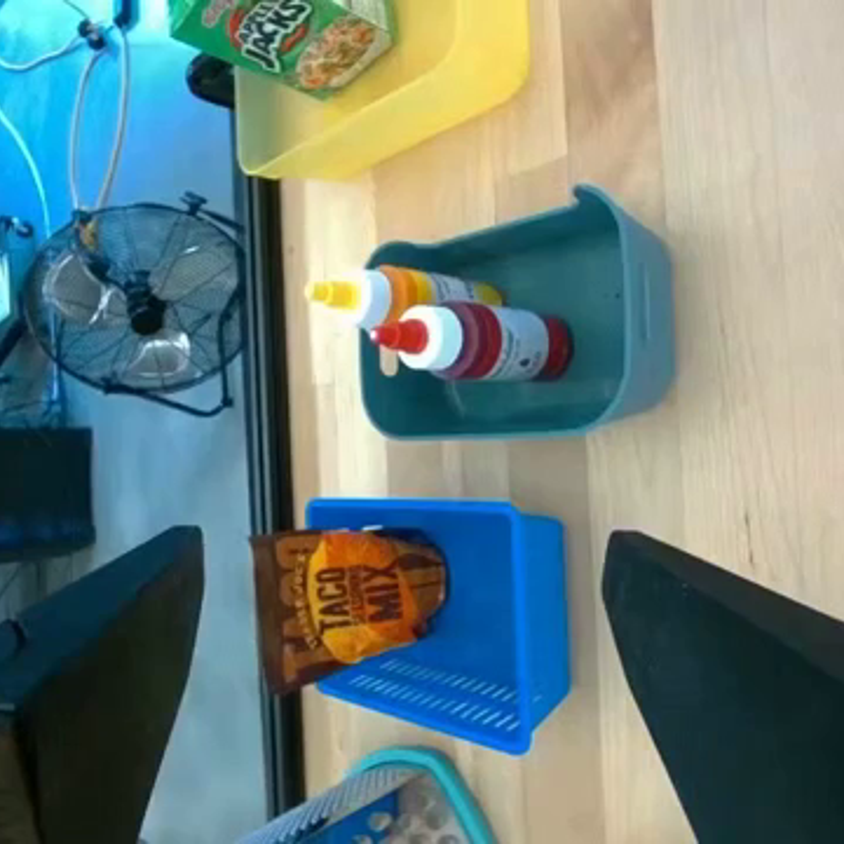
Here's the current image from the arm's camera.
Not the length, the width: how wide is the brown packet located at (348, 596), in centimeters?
around 7.0 cm
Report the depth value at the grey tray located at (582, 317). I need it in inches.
around 14.7 in
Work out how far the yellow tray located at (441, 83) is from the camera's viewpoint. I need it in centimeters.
around 38.0 cm
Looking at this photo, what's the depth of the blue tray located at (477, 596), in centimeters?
around 42.6 cm
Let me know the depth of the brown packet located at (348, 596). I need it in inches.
around 16.0 in
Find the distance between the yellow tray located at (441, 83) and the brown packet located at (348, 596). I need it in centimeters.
around 26.9 cm
